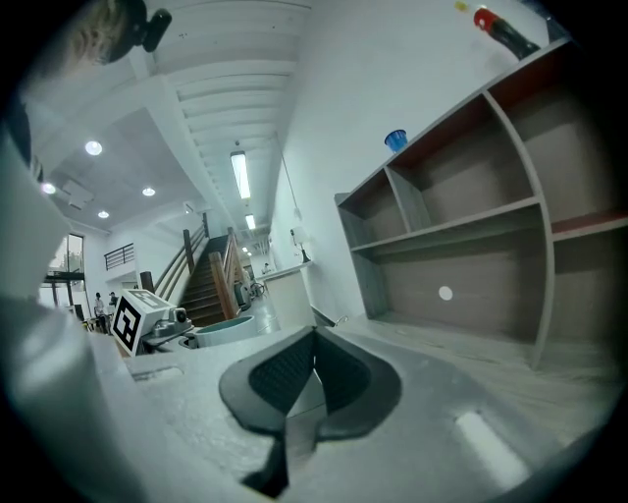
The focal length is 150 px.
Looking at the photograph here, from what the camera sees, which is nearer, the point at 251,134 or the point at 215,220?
the point at 251,134

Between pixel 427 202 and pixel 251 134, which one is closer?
pixel 427 202

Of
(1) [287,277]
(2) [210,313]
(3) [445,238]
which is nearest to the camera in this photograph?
(3) [445,238]

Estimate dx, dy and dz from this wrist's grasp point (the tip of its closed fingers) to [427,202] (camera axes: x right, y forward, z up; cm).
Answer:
(36.3, 28.9, 21.0)

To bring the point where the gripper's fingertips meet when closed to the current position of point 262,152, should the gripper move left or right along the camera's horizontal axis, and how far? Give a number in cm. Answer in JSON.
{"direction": "left", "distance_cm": 83.5}

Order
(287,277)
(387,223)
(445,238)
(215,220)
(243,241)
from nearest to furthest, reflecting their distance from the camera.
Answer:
1. (445,238)
2. (387,223)
3. (287,277)
4. (243,241)
5. (215,220)

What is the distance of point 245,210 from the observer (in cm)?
368.4

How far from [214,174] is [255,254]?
98.70 inches

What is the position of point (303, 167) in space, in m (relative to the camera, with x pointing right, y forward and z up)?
(-0.110, 1.235, 0.766)

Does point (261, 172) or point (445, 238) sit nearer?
point (445, 238)

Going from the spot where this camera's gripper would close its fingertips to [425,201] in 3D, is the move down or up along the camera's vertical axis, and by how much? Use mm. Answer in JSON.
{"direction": "up", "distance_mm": 215}

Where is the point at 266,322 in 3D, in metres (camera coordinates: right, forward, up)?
(-0.805, 2.220, -1.152)

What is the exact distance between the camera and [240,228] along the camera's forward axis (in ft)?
13.187

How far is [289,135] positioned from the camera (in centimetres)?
132.3

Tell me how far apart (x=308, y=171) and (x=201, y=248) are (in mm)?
4805

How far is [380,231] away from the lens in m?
0.623

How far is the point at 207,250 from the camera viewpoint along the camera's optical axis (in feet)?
13.333

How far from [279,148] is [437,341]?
2.359m

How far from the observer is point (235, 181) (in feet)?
8.054

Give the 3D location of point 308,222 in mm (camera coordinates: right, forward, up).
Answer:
(-71, 1452, 293)

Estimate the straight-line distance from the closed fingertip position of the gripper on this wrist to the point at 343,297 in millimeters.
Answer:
1086

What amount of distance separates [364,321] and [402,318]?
173 mm

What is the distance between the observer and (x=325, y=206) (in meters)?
1.066

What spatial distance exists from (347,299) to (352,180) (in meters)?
0.817

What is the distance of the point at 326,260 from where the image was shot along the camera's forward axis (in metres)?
1.286

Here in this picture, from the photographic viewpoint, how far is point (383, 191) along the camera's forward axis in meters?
0.548

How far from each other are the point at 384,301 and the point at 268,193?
3.295 metres
